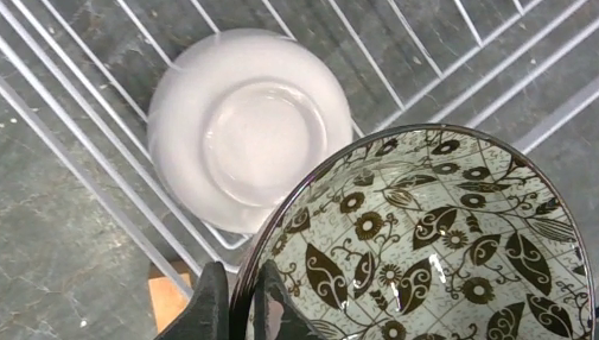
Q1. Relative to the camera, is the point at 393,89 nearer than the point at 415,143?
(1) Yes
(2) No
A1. (2) No

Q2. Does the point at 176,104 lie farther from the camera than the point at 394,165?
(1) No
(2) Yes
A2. (2) Yes

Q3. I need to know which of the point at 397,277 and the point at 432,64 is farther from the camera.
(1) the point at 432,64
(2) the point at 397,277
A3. (1) the point at 432,64

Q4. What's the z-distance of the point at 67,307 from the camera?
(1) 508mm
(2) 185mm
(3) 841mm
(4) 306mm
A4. (4) 306mm

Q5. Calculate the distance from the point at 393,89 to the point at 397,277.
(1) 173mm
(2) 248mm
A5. (1) 173mm

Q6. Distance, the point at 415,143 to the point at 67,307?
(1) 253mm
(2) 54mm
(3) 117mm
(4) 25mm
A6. (1) 253mm

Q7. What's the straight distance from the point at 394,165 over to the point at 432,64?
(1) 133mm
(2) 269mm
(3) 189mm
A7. (3) 189mm

